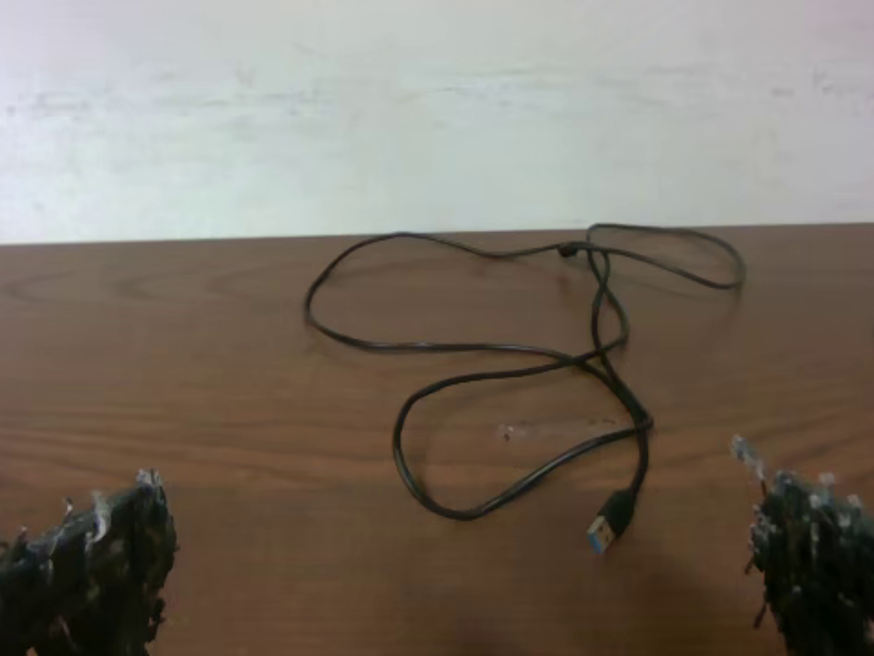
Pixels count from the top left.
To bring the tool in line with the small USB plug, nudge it right.
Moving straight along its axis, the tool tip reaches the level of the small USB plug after 15.5 cm.
